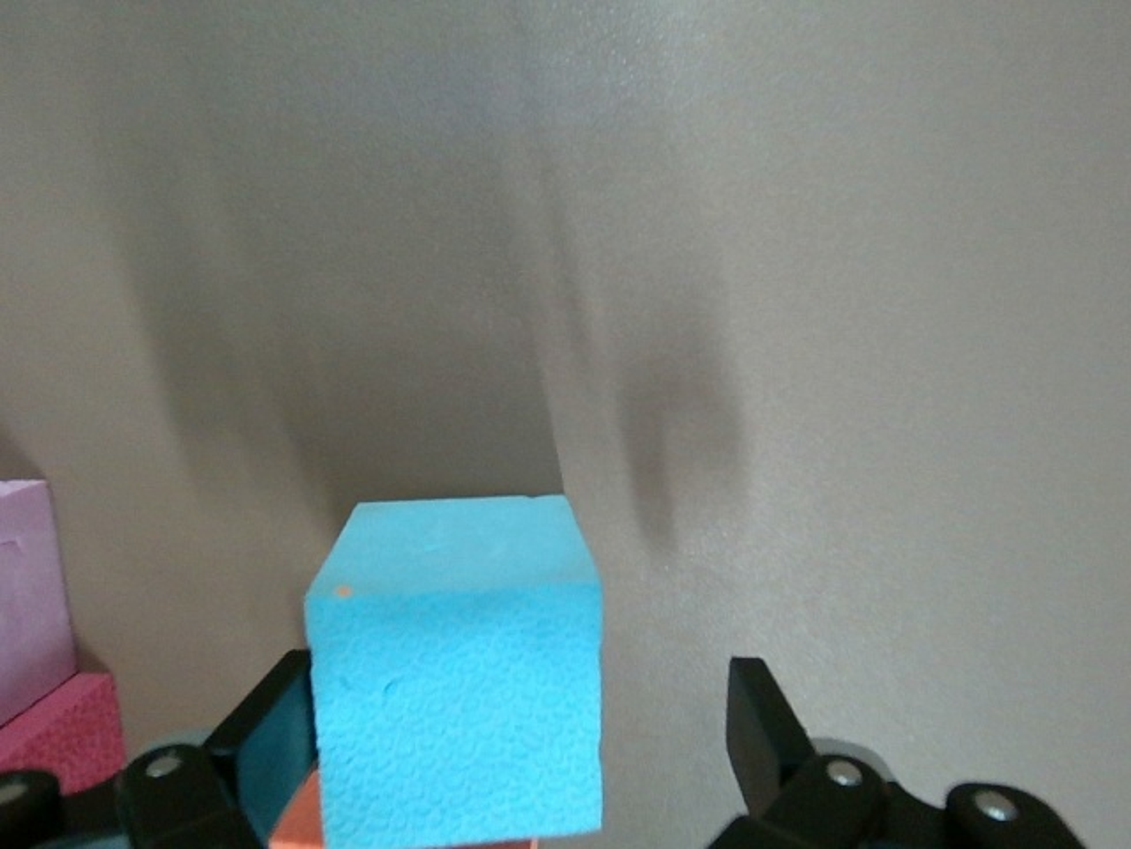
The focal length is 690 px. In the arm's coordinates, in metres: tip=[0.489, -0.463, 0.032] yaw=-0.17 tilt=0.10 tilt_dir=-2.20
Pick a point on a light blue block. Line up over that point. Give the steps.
Light blue block: pixel (453, 611)
Spot straight below the gripper: (528, 691)
Offset right in the image: about -0.009 m
Offset up in the image: about 0.035 m
Image right, in the arm's axes = (cos(yaw), sin(yaw)) = (cos(-0.17), sin(-0.17)) = (0.986, -0.169)
Image up, in the arm's axes = (-sin(yaw), cos(yaw)) = (0.169, 0.986)
Move = offset right * image right + offset up * image up = -0.009 * (0.986, -0.169) + 0.035 * (0.169, 0.986) = (-0.003, 0.036) m
Goal = tip + move = (0.489, -0.463) + (-0.003, 0.036) = (0.486, -0.427) m
Length of the move = sqrt((-0.003)^2 + 0.036^2) = 0.036 m
Already lined up (within 0.02 m)? 0.036 >= 0.02, so no
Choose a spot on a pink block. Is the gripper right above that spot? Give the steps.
Pink block: pixel (37, 641)
Spot straight below the gripper: (528, 691)
Offset right in the image: about -0.150 m
Offset up in the image: about -0.003 m
Image right, in the arm's axes = (cos(yaw), sin(yaw)) = (cos(-0.17), sin(-0.17)) = (0.986, -0.169)
Image up, in the arm's axes = (-sin(yaw), cos(yaw)) = (0.169, 0.986)
Move = offset right * image right + offset up * image up = -0.150 * (0.986, -0.169) + (-0.003) * (0.169, 0.986) = (-0.148, 0.022) m
Goal = tip + move = (0.489, -0.463) + (-0.148, 0.022) = (0.341, -0.441) m
Length of the move = sqrt((-0.148)^2 + 0.022^2) = 0.150 m
Lined up (within 0.02 m)? 0.150 >= 0.02, so no
